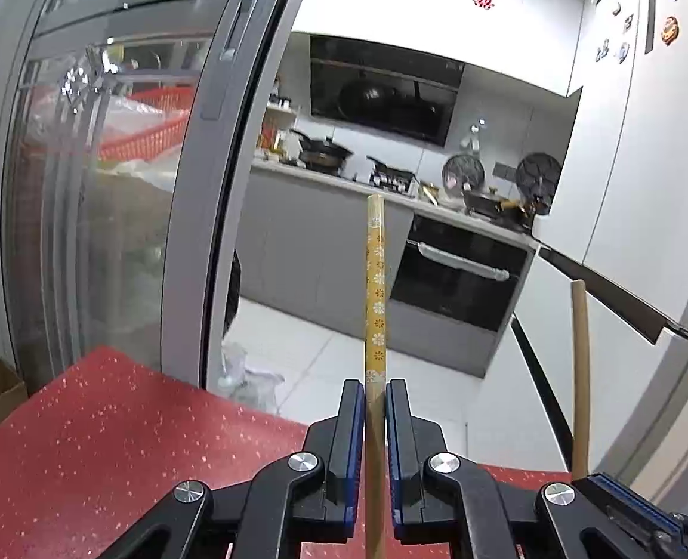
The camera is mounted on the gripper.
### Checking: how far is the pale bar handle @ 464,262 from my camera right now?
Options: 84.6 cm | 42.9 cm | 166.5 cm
166.5 cm

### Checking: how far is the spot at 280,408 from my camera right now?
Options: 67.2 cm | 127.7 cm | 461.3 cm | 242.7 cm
127.7 cm

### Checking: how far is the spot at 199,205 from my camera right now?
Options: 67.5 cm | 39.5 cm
39.5 cm

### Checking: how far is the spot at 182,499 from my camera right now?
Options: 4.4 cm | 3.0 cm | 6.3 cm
6.3 cm

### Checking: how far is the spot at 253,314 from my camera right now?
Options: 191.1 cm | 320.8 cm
191.1 cm

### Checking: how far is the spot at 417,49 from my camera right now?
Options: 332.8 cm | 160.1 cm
160.1 cm

